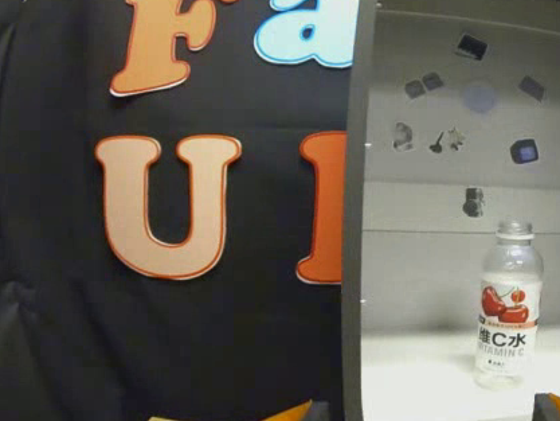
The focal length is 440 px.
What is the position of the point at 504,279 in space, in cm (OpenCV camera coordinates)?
(21.4, 7.8, 37.1)

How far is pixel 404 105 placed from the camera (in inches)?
23.49

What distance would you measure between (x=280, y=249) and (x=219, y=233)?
120 mm

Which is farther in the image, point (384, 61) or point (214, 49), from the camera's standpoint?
point (214, 49)

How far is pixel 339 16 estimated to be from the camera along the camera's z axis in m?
0.79

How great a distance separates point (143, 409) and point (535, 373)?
2.733ft

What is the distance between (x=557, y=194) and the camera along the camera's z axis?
551 mm

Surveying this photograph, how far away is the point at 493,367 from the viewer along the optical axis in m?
0.39

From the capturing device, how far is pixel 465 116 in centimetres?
58.0

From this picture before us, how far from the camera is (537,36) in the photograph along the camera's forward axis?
55.3cm

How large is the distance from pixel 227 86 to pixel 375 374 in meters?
0.64

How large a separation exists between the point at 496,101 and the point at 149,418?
100.6 cm

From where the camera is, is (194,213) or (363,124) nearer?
(363,124)

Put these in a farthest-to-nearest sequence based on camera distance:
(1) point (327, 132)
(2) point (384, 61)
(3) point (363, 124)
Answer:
(1) point (327, 132), (2) point (384, 61), (3) point (363, 124)

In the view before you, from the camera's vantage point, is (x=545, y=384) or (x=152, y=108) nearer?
(x=545, y=384)

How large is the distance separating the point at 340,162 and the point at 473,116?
264mm

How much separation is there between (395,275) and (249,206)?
315 millimetres

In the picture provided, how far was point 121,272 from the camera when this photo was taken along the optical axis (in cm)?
84.4

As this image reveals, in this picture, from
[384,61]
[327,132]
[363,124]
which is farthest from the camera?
[327,132]

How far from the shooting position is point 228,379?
0.82 meters

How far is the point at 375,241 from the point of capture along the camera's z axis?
0.60m

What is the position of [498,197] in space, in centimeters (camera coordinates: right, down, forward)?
(31.7, -2.3, 56.7)

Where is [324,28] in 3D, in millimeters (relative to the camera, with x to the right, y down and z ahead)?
(66, -408, 789)
